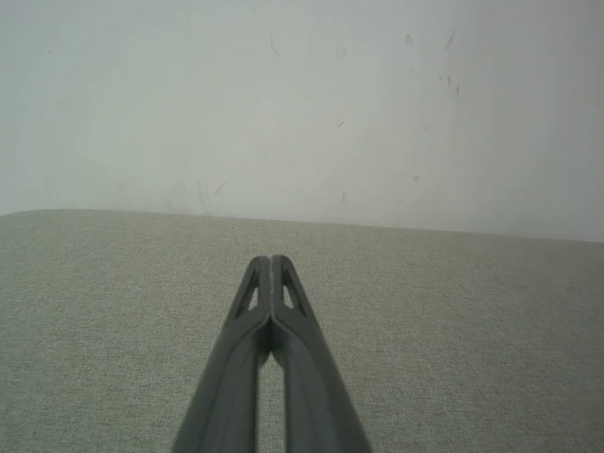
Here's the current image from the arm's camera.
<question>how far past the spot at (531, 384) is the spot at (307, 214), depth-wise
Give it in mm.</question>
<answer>approx. 356 millimetres</answer>
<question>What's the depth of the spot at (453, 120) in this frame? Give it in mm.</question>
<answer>approx. 551 millimetres</answer>
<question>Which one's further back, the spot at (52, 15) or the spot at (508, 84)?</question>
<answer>the spot at (508, 84)</answer>
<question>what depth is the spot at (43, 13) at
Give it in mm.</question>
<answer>approx. 419 millimetres</answer>
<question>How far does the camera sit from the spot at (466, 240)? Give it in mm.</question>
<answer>approx. 473 millimetres</answer>
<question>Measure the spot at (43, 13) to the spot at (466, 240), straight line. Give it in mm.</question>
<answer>approx. 657 millimetres</answer>
